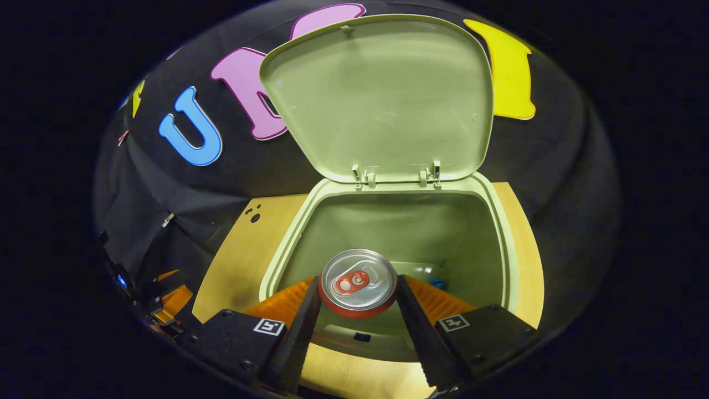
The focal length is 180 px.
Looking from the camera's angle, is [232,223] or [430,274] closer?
[430,274]

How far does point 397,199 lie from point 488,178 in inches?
15.88

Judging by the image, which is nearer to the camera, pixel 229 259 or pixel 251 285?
pixel 251 285

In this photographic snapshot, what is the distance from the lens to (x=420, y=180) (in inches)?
6.72

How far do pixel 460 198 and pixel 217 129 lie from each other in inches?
22.21

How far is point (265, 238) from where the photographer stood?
55.8cm

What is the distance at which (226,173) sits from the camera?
0.53 meters

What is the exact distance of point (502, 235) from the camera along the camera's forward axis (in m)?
0.10

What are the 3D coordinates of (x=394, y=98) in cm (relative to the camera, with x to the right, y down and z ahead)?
(3.1, -9.5, 11.4)

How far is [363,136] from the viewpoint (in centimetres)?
15.5

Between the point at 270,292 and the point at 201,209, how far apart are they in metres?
0.91

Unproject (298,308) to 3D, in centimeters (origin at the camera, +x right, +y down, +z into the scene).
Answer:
(-3.6, 7.4, 9.1)

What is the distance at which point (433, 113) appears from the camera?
0.376 ft

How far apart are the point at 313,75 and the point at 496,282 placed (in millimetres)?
232

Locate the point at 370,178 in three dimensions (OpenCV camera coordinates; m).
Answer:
(0.017, -0.033, 0.192)

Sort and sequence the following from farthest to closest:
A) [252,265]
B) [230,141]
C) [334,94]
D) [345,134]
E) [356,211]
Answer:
[252,265] > [230,141] > [356,211] > [345,134] > [334,94]

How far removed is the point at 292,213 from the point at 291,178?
14.5 cm

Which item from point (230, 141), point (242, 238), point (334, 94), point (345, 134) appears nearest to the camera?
point (334, 94)

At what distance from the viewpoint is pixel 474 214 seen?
6.20 inches

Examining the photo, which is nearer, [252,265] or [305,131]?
[305,131]

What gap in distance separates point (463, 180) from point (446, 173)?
0.067ft

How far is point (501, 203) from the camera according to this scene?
115mm

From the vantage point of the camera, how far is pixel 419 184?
0.18 meters
